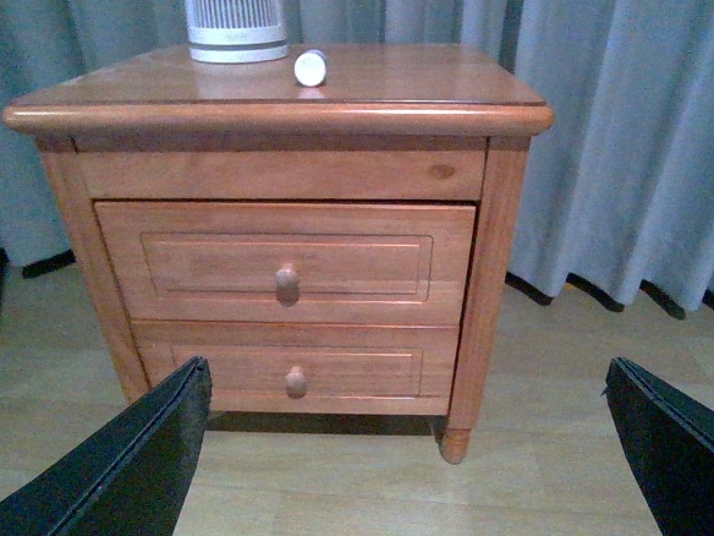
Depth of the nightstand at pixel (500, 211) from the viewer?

46.5 centimetres

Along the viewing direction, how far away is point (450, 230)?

48.6 centimetres

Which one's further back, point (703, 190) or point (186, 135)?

point (703, 190)

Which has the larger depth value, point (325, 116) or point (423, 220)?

point (423, 220)

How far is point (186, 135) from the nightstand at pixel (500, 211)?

30.0 centimetres

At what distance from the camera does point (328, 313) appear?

55.2 centimetres

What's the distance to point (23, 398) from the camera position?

81.1 centimetres

